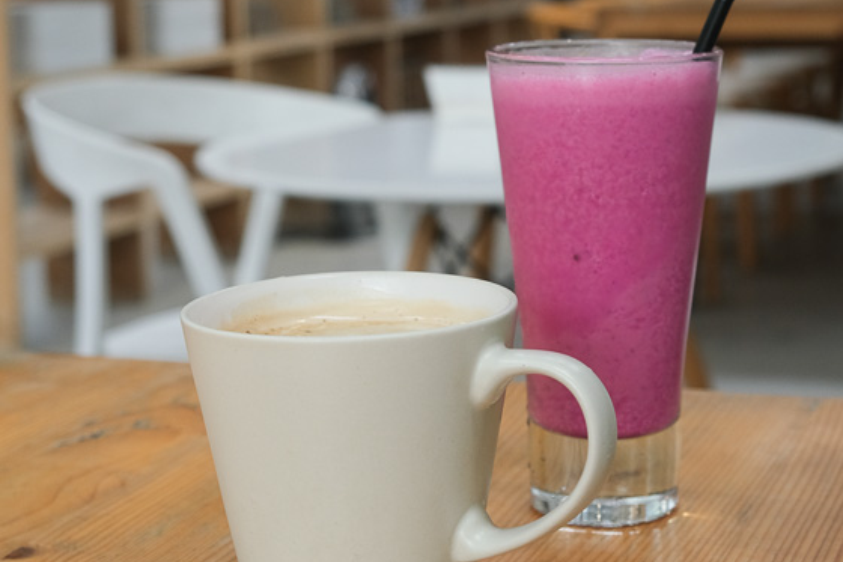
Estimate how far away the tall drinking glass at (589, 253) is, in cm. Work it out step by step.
Edge pixels: (601, 41), (601, 526)
Real size ≈ 16.0 cm
Apparent size = 526 - 41 = 485 px
Focal length ≈ 1530 px
Depth = focal length × real size / apparent size = 1530 × 16.0 / 485 = 50.5 cm
